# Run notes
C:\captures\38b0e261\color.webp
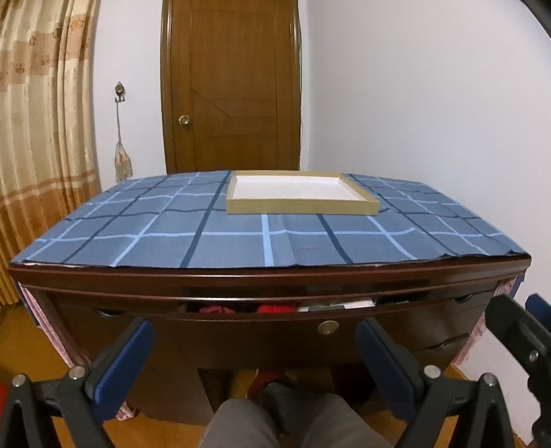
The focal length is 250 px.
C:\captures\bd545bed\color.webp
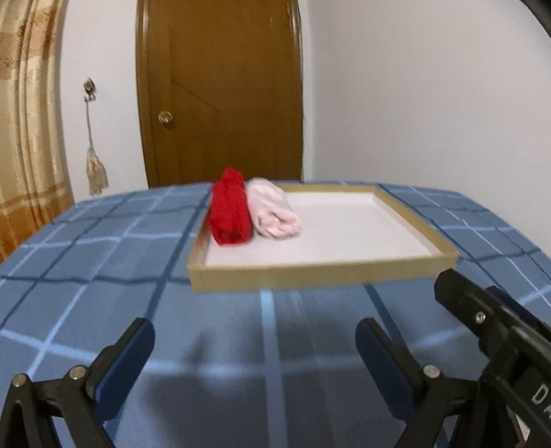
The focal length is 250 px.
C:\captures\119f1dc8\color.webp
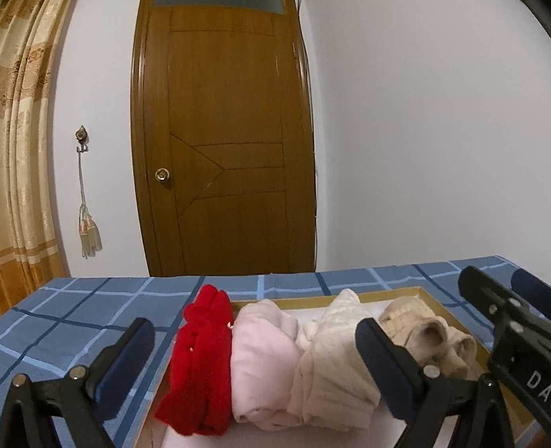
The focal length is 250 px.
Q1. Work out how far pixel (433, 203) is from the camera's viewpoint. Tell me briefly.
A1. That's 71.1 cm.

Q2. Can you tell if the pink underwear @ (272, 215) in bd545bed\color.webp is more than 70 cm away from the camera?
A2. No.

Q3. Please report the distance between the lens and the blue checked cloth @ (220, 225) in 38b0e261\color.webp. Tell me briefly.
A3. 41.4 cm or so.

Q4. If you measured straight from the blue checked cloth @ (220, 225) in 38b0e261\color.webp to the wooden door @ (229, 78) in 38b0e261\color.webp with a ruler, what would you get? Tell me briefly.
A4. Around 132.1 cm.

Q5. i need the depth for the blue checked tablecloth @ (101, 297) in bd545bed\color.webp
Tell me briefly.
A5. Approximately 19.5 cm.

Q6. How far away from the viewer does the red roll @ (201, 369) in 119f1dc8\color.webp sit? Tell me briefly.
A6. Estimated at 14.8 cm.

